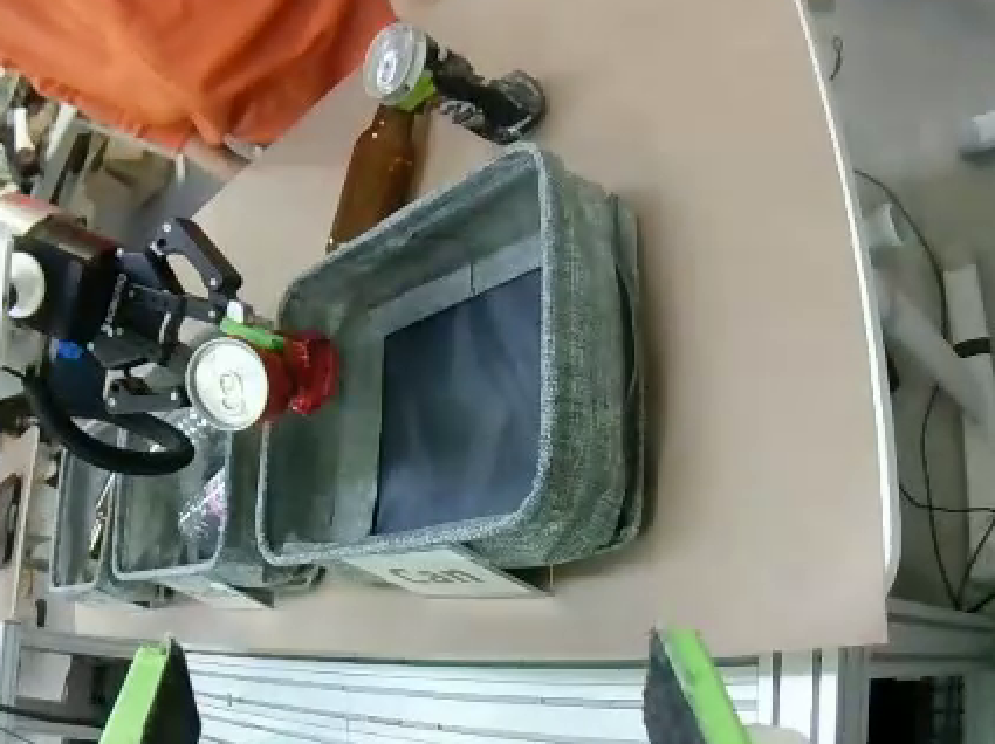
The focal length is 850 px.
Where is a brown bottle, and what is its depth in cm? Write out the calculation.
Location: (382, 162)
Edges: (348, 174), (411, 191)
Apparent size = √((411 - 348)² + (191 - 174)²) = 65 px
Real size ≈ 5.6 cm
Depth = focal length × real size / apparent size = 850 × 5.6 / 65 = 73.2 cm
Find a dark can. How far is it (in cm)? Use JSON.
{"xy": [413, 73], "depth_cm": 51.6}
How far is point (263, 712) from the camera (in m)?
0.99
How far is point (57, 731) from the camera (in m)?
2.35
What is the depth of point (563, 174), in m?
0.45
